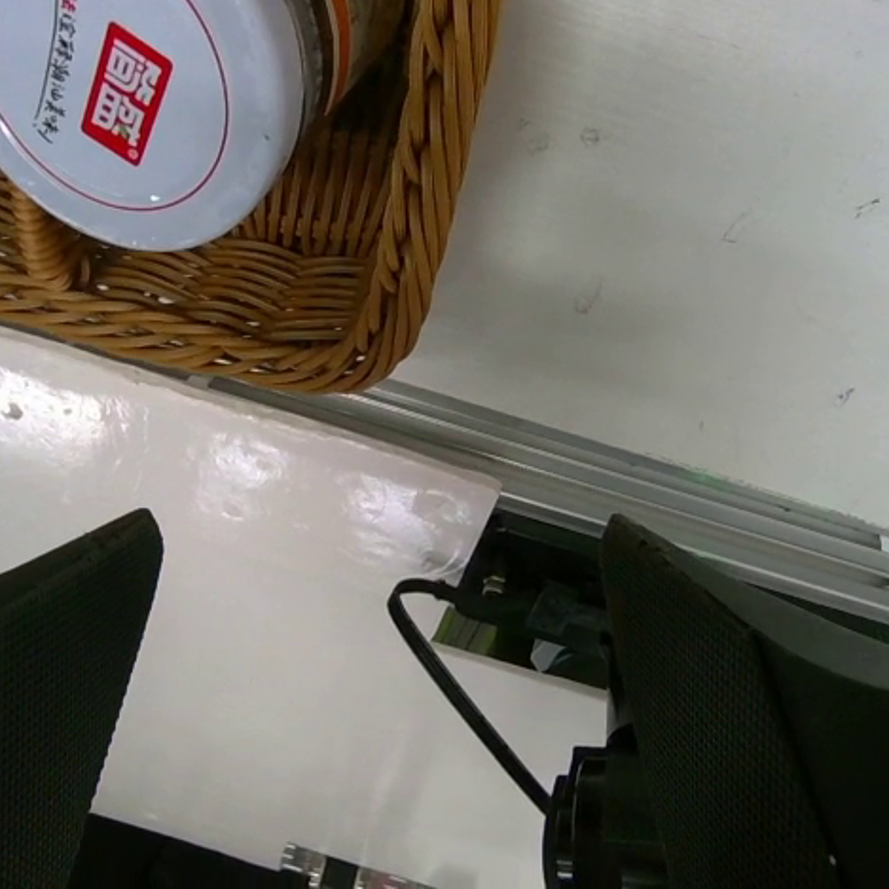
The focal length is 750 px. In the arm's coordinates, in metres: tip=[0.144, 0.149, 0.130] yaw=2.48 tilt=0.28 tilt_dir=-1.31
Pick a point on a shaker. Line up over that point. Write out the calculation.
Shaker: pixel (152, 93)
Going straight down, the gripper lands at: (477, 251)
Gap right in the image ≈ -0.041 m
Gap up in the image ≈ 0.075 m
Image right, in the arm's axes = (cos(yaw), sin(yaw)) = (cos(2.48), sin(2.48)) = (-0.789, 0.614)
Image up, in the arm's axes = (-sin(yaw), cos(yaw)) = (-0.614, -0.789)
Move = gap right · image right + gap up · image up = -0.041 · (-0.789, 0.614) + 0.075 · (-0.614, -0.789) = (-0.014, -0.084) m
New position = tip + move = (0.144, 0.149) + (-0.014, -0.084) = (0.130, 0.065) m
Length of the move = √((-0.014)² + (-0.084)²) = 0.085 m
Already lined up (within 0.02 m)? 0.085 ≥ 0.02, so no
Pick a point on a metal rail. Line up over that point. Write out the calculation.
Metal rail: pixel (694, 512)
Going straight down, the gripper lands at: (477, 251)
Gap right in the image ≈ 0.093 m
Gap up in the image ≈ -0.105 m
Image right, in the arm's axes = (cos(yaw), sin(yaw)) = (cos(2.48), sin(2.48)) = (-0.789, 0.614)
Image up, in the arm's axes = (-sin(yaw), cos(yaw)) = (-0.614, -0.789)
Move = gap right · image right + gap up · image up = 0.093 · (-0.789, 0.614) + (-0.105) · (-0.614, -0.789) = (-0.009, 0.140) m
New position = tip + move = (0.144, 0.149) + (-0.009, 0.140) = (0.135, 0.289) m
Length of the move = √((-0.009)² + 0.140²) = 0.140 m
Already lined up (within 0.02 m)? 0.140 ≥ 0.02, so no
